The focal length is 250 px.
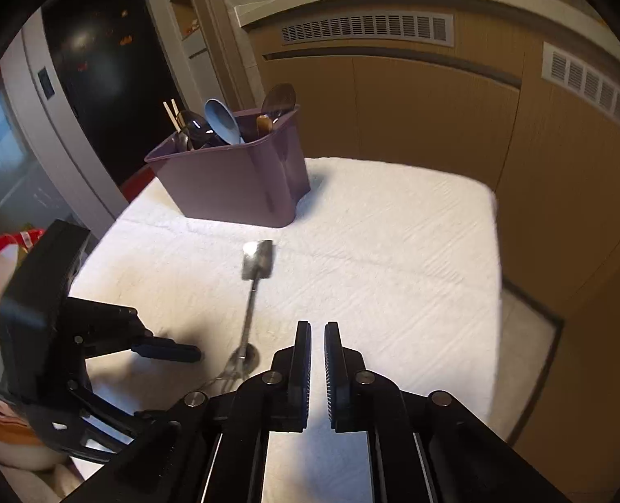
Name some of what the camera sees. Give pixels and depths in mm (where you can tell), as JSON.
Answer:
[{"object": "white cloth", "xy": [395, 251], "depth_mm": 232}, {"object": "purple caddy", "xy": [233, 186], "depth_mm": 241}, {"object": "shovel spoon", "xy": [257, 258], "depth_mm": 261}, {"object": "blue spoon", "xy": [222, 121], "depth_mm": 238}, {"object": "red bag", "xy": [25, 237]}]

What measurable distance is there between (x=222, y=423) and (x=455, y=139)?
65.7 centimetres

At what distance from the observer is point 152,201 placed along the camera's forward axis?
40.9 centimetres

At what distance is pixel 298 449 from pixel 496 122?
24.87 inches

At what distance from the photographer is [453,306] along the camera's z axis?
0.611 feet

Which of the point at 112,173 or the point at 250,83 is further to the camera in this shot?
the point at 112,173

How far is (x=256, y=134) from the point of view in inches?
10.05

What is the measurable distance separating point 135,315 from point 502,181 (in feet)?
2.305

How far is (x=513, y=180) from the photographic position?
419 millimetres

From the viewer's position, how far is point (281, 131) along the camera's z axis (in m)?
0.211

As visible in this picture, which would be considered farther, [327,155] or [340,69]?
[327,155]

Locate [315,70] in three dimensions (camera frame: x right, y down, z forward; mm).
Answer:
(14, -585, 654)

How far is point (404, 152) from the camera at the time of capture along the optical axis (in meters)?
0.647

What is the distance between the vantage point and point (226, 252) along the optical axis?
277mm

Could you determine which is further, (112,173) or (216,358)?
(112,173)

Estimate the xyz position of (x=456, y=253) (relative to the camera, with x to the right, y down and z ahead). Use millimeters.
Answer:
(143, 1, 216)

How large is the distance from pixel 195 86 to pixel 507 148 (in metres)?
2.322

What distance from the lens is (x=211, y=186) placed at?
0.252 meters
